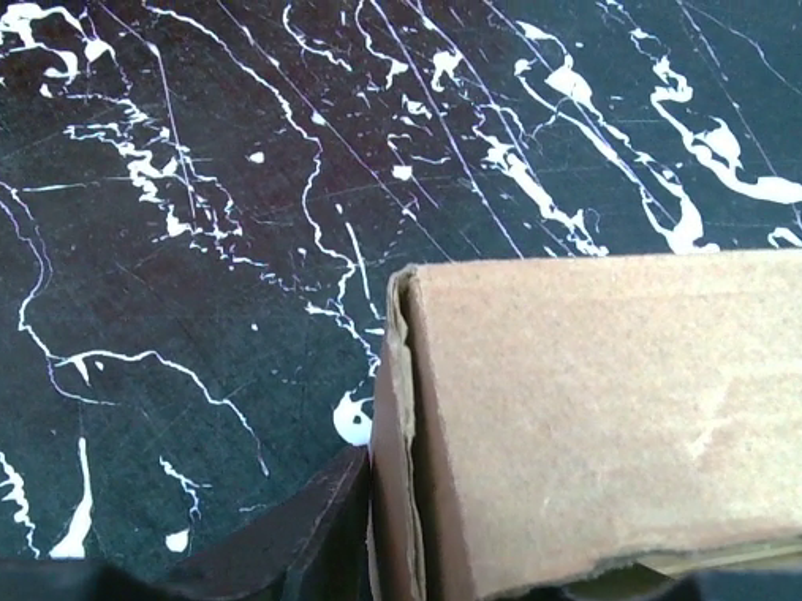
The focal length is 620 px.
how far left or right do the fingers have to go to be in line with the cardboard at 586,418
Reply in plain English. Lining my fingers up with the cardboard at 586,418 takes a sideways move of 2.4 cm right.
